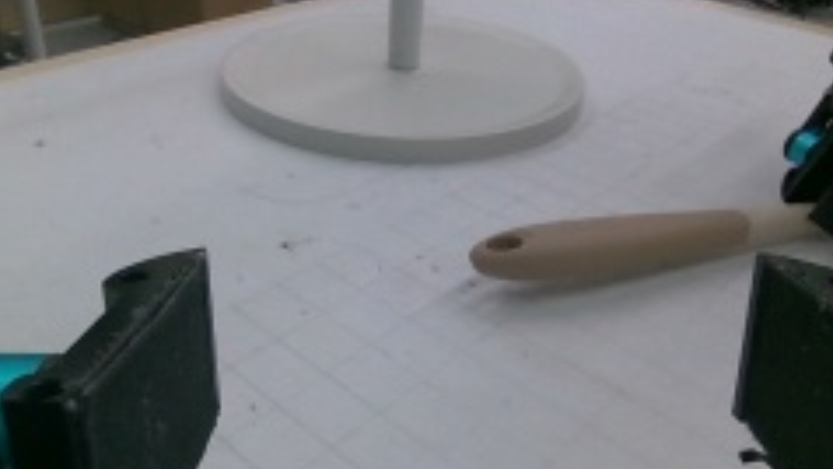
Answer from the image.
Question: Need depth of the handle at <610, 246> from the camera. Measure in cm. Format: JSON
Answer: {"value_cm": 28}

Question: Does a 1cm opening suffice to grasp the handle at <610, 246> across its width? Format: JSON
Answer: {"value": false}

